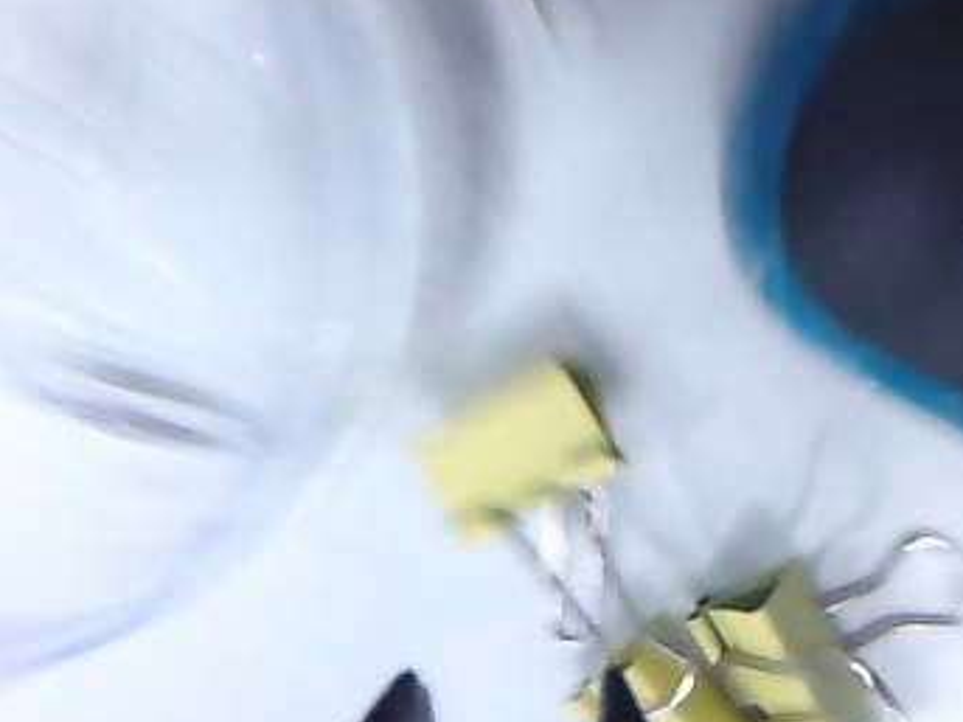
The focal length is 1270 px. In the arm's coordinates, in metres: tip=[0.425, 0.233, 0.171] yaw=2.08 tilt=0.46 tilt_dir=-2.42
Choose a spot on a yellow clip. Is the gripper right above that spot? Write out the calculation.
Yellow clip: pixel (532, 445)
Where the gripper would land: (641, 403)
Offset right in the image ≈ -0.015 m
Offset up in the image ≈ -0.006 m
Image right, in the arm's axes = (cos(yaw), sin(yaw)) = (cos(2.08), sin(2.08)) = (-0.487, 0.873)
Image up, in the arm's axes = (-sin(yaw), cos(yaw)) = (-0.873, -0.487)
Move = offset right * image right + offset up * image up = -0.015 * (-0.487, 0.873) + (-0.006) * (-0.873, -0.487) = (0.013, -0.010) m
New position = tip + move = (0.425, 0.233) + (0.013, -0.010) = (0.438, 0.223) m
Distance to move = sqrt(0.013^2 + (-0.010)^2) = 0.016 m
Lined up (within 0.02 m)? 0.016 < 0.02, so yes
